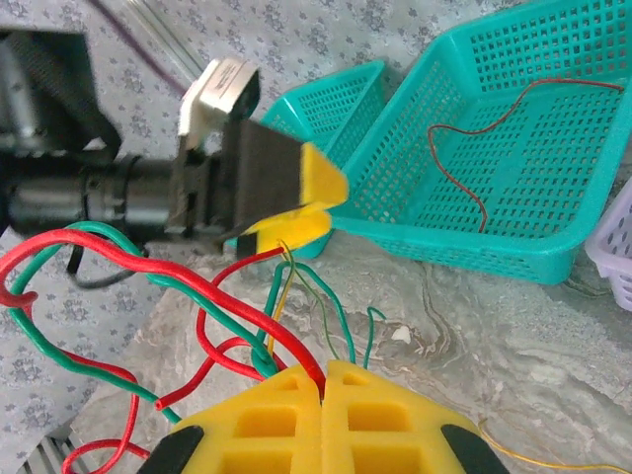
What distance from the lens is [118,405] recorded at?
597 mm

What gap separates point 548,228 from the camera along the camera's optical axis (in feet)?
1.222

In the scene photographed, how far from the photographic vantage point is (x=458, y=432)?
0.061m

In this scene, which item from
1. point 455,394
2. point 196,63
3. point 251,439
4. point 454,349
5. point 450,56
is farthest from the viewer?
point 196,63

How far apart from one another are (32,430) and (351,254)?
631 millimetres

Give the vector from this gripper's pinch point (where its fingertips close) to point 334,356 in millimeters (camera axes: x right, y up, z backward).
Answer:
(18, -96, -331)

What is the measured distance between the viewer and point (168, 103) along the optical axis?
2.640 ft

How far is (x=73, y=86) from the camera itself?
206 millimetres

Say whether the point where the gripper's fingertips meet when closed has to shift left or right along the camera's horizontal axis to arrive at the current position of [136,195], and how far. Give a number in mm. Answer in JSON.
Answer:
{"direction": "left", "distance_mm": 105}

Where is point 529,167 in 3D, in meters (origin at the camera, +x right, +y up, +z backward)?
(0.238, 0.079, -0.429)

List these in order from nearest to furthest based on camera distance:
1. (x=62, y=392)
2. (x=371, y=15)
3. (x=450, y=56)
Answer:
(x=450, y=56), (x=371, y=15), (x=62, y=392)

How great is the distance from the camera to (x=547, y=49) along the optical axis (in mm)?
462

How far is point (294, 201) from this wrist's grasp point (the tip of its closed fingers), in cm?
12.2

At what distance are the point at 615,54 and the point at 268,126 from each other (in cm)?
44.0

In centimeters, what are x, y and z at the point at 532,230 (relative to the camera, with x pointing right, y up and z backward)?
(21.3, 0.7, -37.9)

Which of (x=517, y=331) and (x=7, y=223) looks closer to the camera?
(x=7, y=223)

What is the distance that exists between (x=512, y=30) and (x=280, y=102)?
0.419 metres

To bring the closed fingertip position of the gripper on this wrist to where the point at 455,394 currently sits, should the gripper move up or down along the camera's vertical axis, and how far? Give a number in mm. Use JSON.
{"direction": "down", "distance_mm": 98}

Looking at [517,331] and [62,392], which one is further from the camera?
[62,392]

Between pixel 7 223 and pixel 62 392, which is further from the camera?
pixel 62 392

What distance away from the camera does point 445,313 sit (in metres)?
0.380

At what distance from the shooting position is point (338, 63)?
66.9 centimetres

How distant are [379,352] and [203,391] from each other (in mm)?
256

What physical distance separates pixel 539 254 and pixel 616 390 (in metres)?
0.117

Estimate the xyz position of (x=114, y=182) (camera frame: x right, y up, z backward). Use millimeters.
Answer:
(-117, 32, -221)

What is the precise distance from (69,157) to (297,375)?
0.211 m

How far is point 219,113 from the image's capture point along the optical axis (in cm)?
24.7
